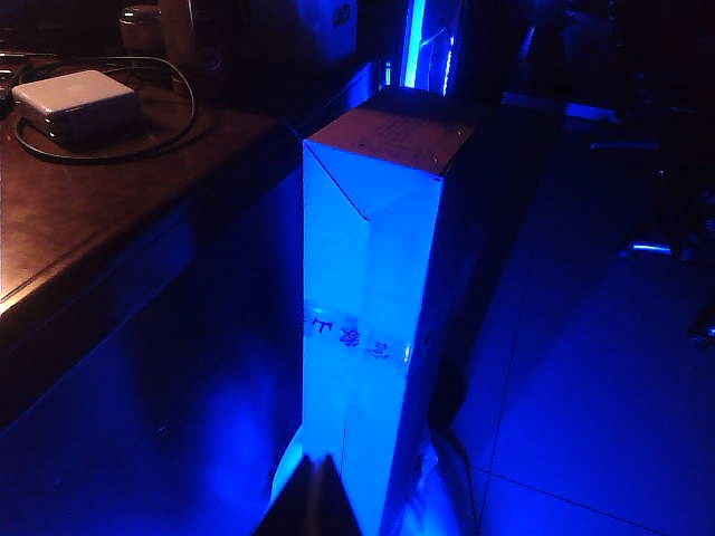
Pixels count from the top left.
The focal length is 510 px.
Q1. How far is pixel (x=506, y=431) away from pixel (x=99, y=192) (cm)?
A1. 99.8 cm

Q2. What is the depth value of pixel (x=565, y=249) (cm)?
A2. 169.5 cm

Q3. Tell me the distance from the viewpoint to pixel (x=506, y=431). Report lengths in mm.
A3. 1122 mm

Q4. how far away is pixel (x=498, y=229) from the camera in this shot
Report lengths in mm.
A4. 1782 mm

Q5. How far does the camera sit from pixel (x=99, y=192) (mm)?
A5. 367 mm

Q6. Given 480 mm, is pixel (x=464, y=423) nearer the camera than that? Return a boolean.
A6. false

